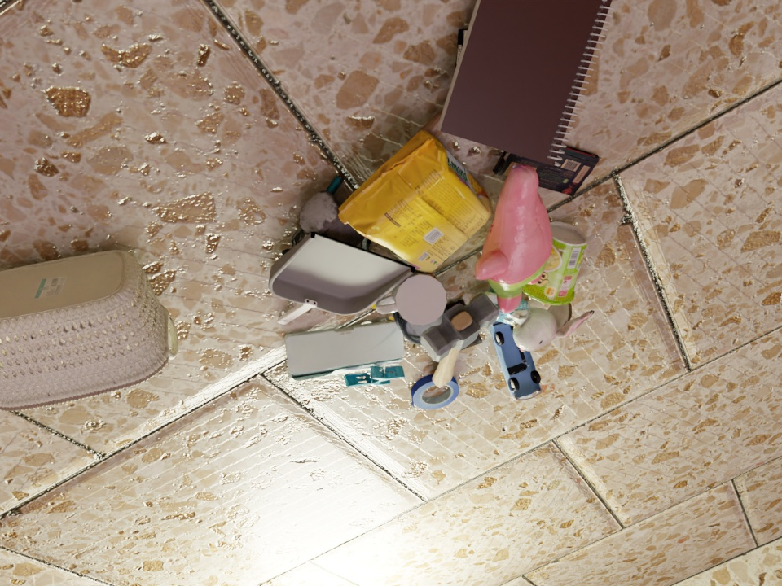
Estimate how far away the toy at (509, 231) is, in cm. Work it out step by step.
Endpoints: (538, 181), (497, 303)
Physical size ~ 18.5 cm
Apparent size = sqrt((538 - 497)**2 + (303 - 181)**2) = 129 px
Focal length ~ 750 px
Distance from the camera = focal length * physical size / apparent size = 750 * 18.5 / 129 = 107.6 cm
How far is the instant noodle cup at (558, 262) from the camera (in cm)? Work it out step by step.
Endpoints: (576, 227), (544, 304)
Physical size ~ 13.4 cm
Apparent size = sqrt((576 - 544)**2 + (304 - 227)**2) = 83 px
Distance from the camera = focal length * physical size / apparent size = 750 * 13.4 / 83 = 121.1 cm
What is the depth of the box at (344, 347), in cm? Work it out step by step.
Endpoints: (286, 357), (404, 342)
Physical size ~ 20.2 cm
Apparent size = sqrt((404 - 286)**2 + (357 - 342)**2) = 119 px
Distance from the camera = focal length * physical size / apparent size = 750 * 20.2 / 119 = 127.3 cm
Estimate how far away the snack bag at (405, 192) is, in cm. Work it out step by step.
Endpoints: (364, 237), (451, 154)
Physical size ~ 16.3 cm
Apparent size = sqrt((451 - 364)**2 + (237 - 154)**2) = 120 px
Distance from the camera = focal length * physical size / apparent size = 750 * 16.3 / 120 = 101.9 cm
